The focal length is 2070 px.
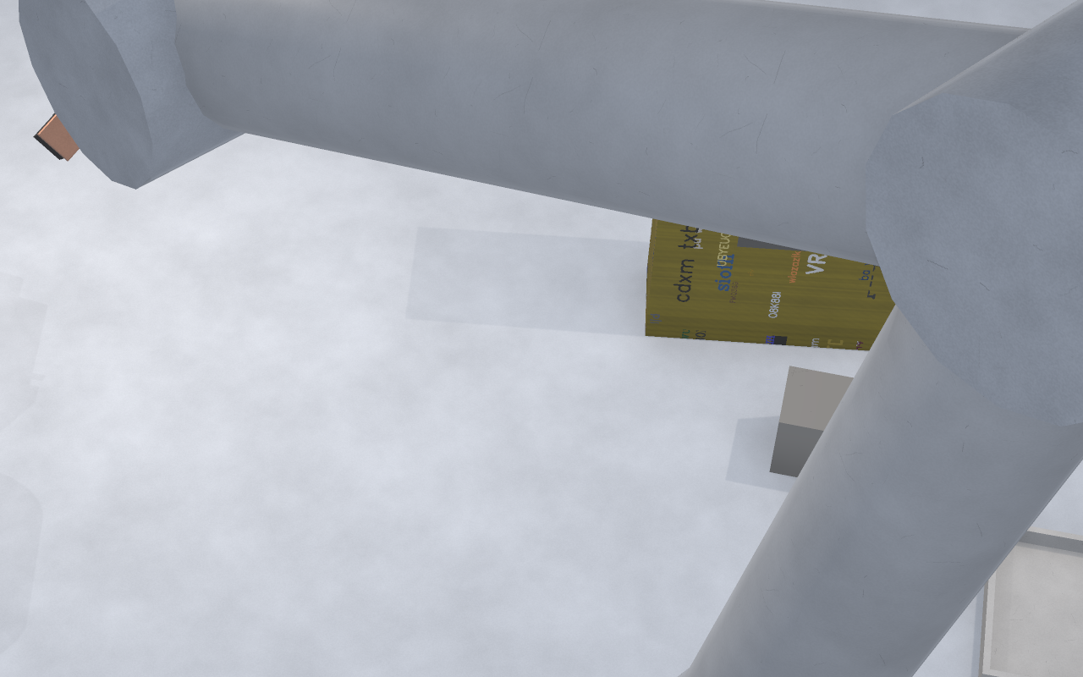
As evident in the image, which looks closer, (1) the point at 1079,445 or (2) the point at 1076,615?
(1) the point at 1079,445

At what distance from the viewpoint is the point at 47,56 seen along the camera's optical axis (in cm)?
93.4

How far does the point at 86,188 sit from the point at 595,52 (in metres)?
0.805

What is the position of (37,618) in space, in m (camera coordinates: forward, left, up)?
(1.199, 0.292, -0.162)

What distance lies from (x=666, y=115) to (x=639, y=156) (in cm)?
2.1

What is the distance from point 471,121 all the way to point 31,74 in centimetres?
85.1

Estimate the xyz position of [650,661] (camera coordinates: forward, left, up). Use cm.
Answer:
(119.5, -6.3, -18.7)

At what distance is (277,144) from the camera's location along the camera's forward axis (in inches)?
58.48

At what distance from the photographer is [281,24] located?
83.3cm

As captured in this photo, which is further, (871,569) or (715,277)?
(715,277)

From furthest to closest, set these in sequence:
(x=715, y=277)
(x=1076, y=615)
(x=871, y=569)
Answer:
(x=715, y=277), (x=1076, y=615), (x=871, y=569)

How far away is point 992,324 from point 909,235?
36 millimetres

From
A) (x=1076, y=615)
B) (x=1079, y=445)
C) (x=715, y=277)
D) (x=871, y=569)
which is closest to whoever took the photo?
(x=1079, y=445)

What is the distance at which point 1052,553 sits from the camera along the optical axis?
125.6 cm

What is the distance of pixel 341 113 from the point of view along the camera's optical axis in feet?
2.675

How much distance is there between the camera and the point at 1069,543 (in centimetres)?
125.3

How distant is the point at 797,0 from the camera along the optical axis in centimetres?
162.4

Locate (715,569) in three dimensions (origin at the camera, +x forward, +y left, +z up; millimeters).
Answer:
(1242, -104, -138)

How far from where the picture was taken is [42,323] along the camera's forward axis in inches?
53.43

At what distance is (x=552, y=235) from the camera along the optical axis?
4.699 feet

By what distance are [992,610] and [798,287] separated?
0.808 ft

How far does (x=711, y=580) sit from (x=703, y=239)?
21.7 centimetres

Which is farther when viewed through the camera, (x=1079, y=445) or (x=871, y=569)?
(x=871, y=569)
